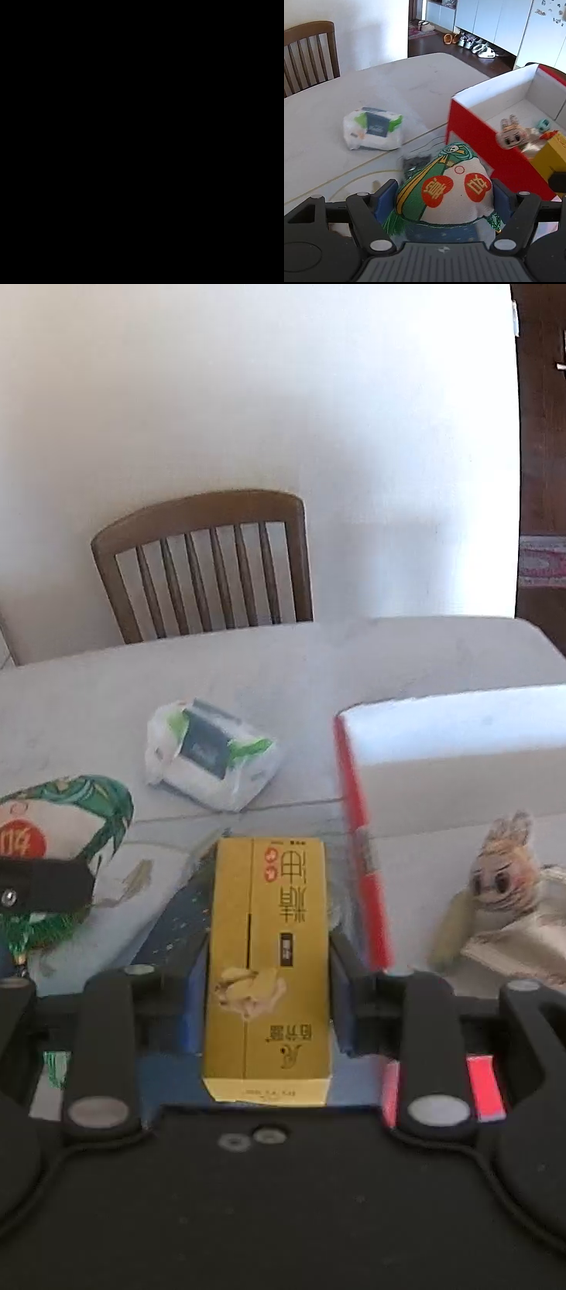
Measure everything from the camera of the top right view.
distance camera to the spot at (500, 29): 75.7 in.
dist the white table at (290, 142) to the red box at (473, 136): 14.2 in.
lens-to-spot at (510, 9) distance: 66.5 in.
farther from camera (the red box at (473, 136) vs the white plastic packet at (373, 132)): The white plastic packet.
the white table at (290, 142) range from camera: 14.9 in.
